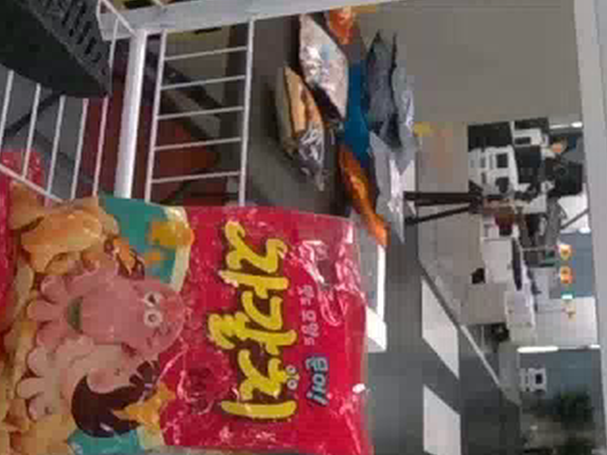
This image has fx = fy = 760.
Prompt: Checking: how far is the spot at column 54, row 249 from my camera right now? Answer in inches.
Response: Its depth is about 17.7in.

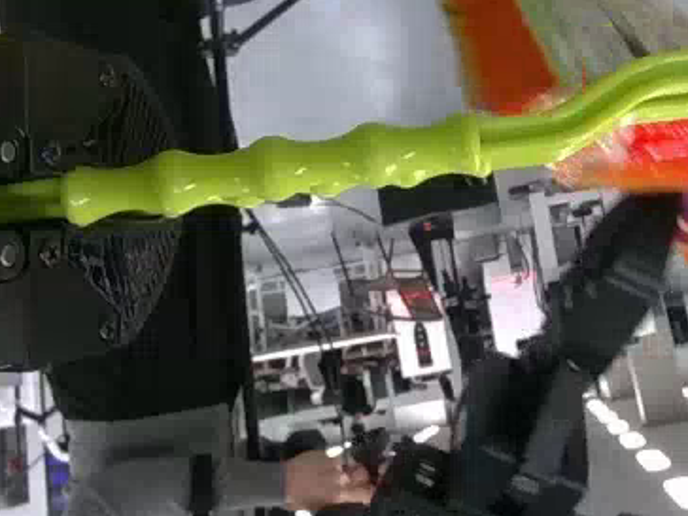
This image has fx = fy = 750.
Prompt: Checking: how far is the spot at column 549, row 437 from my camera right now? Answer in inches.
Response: Its depth is about 12.4in.

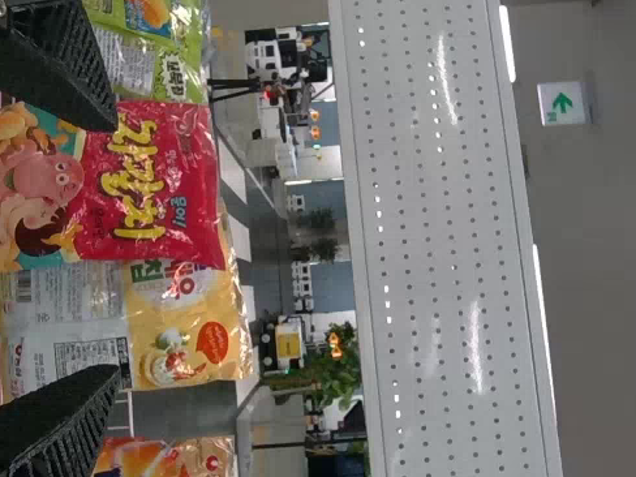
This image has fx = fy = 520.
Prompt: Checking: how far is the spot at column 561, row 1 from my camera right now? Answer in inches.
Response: Its depth is about 97.5in.

